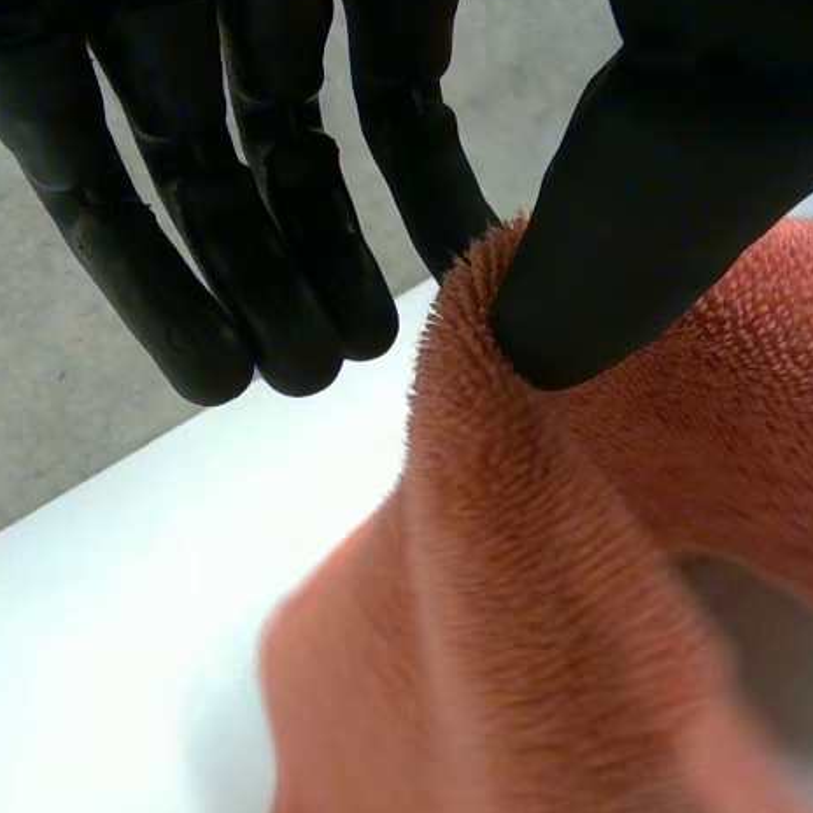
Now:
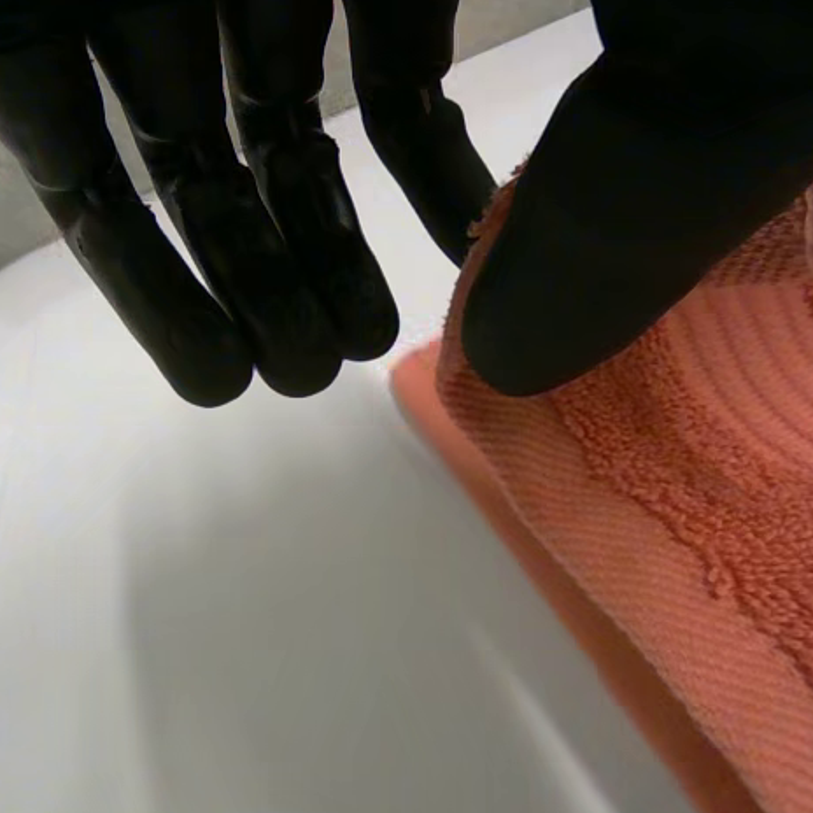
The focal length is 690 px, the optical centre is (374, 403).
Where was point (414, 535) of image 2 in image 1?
out of view
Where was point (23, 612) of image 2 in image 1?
out of view
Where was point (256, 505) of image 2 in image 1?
out of view
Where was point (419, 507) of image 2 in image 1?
out of view
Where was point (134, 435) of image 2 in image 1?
out of view
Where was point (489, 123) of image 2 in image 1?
[174, 508]
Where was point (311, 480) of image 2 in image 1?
out of view
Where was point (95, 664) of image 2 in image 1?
out of view
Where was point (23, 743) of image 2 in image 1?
out of view
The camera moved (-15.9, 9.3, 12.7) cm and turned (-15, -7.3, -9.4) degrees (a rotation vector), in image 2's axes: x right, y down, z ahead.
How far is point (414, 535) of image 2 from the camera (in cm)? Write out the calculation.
Match in image 1: out of view, so can't triangulate
Depth by eye ~ 19.3 cm
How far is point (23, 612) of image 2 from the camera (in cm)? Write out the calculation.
Match in image 1: out of view, so can't triangulate
Depth by eye ~ 22.4 cm
